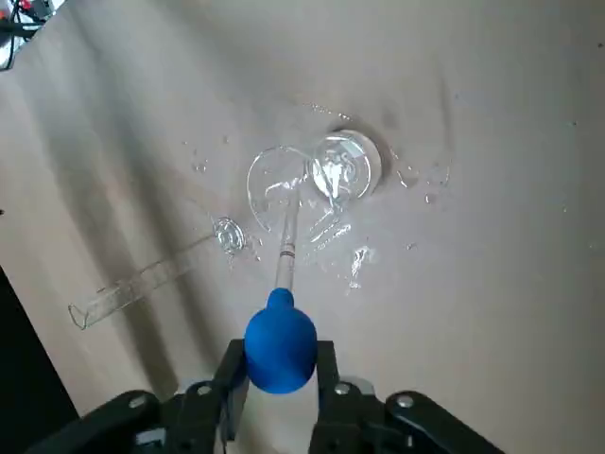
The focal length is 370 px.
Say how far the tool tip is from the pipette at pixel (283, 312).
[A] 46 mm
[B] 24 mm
B
